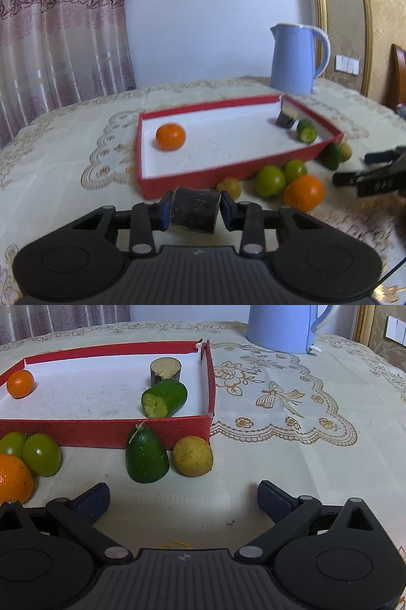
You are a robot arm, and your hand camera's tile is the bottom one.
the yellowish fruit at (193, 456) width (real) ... 29 mm
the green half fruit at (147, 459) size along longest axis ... 42 mm
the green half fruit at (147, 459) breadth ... 28 mm
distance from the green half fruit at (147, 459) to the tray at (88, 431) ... 60 mm
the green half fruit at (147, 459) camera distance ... 150 mm
